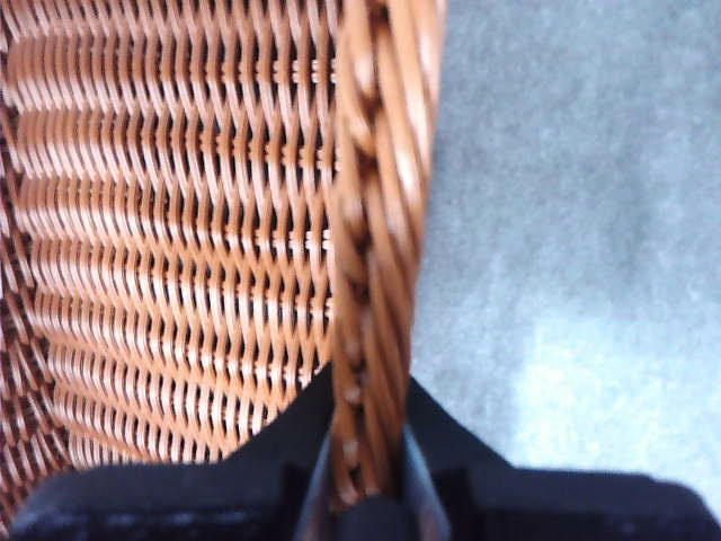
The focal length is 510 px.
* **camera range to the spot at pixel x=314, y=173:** 13.8 centimetres
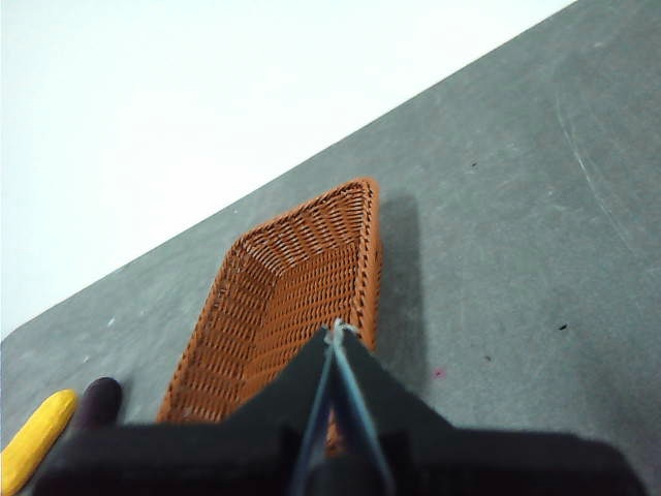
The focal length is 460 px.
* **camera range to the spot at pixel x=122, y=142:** 75.7 centimetres
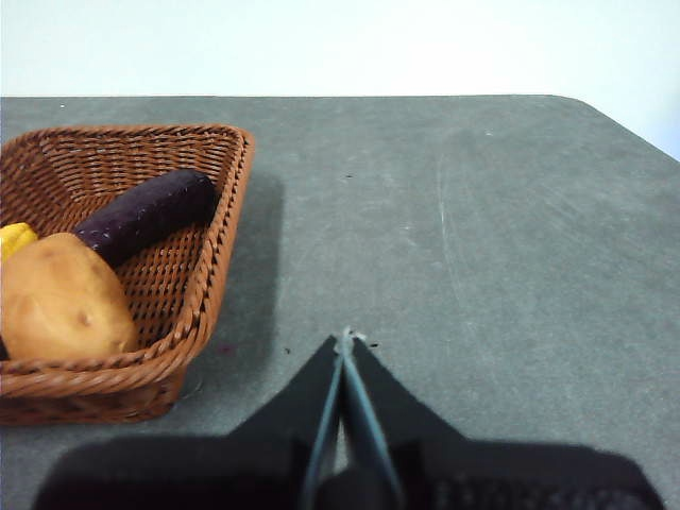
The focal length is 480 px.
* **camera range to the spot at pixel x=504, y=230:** 40.8 centimetres
